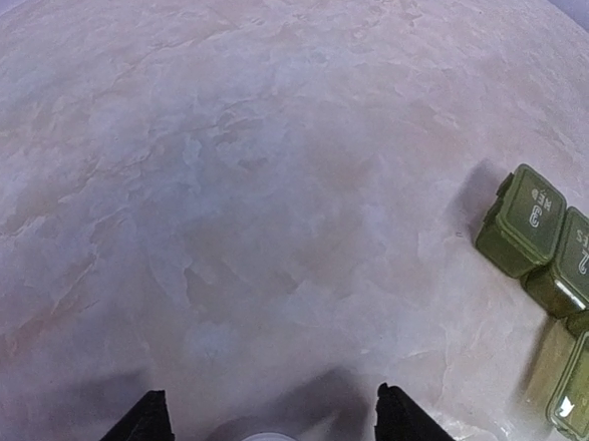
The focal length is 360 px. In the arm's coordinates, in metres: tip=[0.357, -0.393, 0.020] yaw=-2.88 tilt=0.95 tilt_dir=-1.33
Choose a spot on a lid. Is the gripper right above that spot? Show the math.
Lid: at (532, 211)
Where the gripper would land: (272, 407)
Gap right in the image ≈ 0.100 m
Gap up in the image ≈ 0.057 m
Image right, in the arm's axes = (cos(yaw), sin(yaw)) = (cos(-2.88), sin(-2.88)) = (-0.966, -0.259)
Image up, in the arm's axes = (-sin(yaw), cos(yaw)) = (0.259, -0.966)
Move = gap right · image right + gap up · image up = 0.100 · (-0.966, -0.259) + 0.057 · (0.259, -0.966) = (-0.082, -0.081) m
Goal = tip + move = (0.357, -0.393) + (-0.082, -0.081) = (0.275, -0.474) m
Distance to move = √((-0.082)² + (-0.081)²) = 0.115 m
Lined up (within 0.02 m)? 0.115 ≥ 0.02, so no
